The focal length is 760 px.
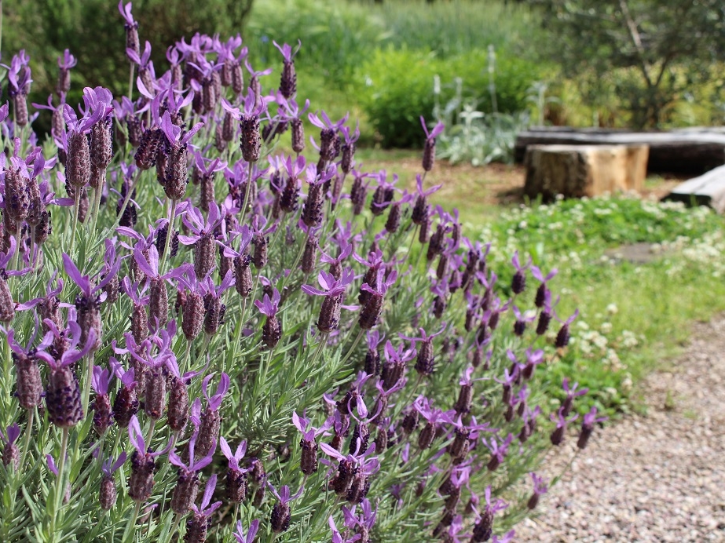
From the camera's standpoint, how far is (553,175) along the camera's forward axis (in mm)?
6674

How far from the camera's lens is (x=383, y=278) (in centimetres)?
209

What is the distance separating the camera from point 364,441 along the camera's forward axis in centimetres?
152

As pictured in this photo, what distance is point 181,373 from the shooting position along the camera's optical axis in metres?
1.37

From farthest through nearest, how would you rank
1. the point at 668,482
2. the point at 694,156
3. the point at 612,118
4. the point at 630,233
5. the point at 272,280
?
the point at 612,118 > the point at 694,156 > the point at 630,233 > the point at 668,482 > the point at 272,280

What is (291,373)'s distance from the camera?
63.8 inches

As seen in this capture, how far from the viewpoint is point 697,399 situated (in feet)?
11.6

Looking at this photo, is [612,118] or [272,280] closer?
[272,280]

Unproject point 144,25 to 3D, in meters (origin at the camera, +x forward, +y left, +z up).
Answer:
(6.18, 1.75, 1.98)

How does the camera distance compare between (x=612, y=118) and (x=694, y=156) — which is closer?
(x=694, y=156)

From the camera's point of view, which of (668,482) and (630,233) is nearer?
(668,482)

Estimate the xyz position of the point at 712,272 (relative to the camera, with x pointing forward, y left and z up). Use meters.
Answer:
(4.89, -2.26, -0.01)

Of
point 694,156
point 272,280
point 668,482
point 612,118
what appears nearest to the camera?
point 272,280

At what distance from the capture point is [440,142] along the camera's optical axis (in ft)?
29.0

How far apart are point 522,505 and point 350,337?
2.73ft

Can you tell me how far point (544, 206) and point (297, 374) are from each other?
4854 millimetres

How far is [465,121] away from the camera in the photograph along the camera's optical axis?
9.11 m

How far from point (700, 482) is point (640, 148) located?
16.5 feet

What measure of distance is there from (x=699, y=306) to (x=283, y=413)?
3483 millimetres

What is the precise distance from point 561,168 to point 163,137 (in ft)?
17.9

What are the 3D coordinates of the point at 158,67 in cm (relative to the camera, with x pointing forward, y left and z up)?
(620, 165, 164)

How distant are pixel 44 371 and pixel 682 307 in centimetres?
379

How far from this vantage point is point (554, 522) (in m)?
2.68
